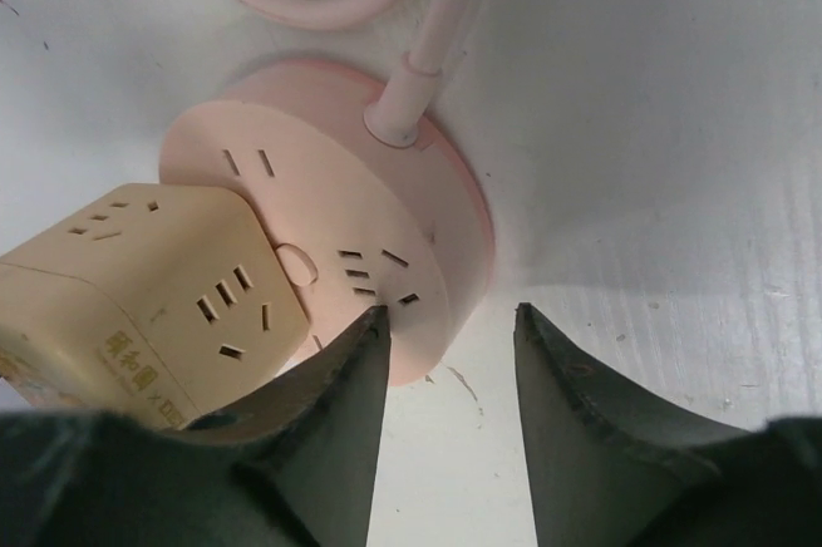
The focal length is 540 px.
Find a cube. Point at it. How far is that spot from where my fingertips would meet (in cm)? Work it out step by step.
Where the fingertips would meet: at (457, 308), depth ≈ 14.9 cm
Cube: at (138, 285), depth ≈ 12.0 cm
Ahead = object depth − fingertip depth = 12.0 − 14.9 = -2.9 cm
Right of the fingertips ≈ -7.2 cm
Down from the fingertips ≈ -0.8 cm
Total distance = √(ahead² + right² + down²) = √((-2.9)² + (-7.2)² + (-0.8)²) = 7.8 cm
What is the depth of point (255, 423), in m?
0.070
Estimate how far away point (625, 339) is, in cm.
16.2
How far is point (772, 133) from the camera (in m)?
0.112
